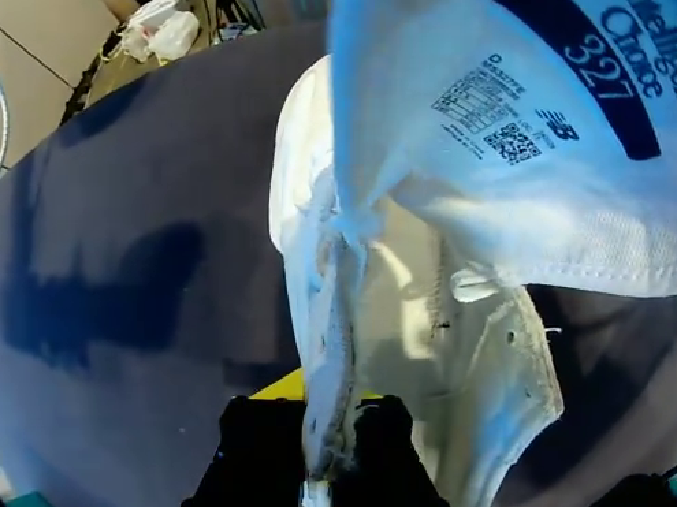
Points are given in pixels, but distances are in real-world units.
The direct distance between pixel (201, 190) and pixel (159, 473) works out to 24 centimeters.
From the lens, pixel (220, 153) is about 20 centimeters away.
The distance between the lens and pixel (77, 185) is 21 centimeters.
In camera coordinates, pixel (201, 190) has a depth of 19 centimeters.
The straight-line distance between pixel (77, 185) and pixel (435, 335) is 37 centimeters.
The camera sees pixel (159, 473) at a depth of 16 centimeters.
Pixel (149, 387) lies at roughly 17 centimeters from the camera.
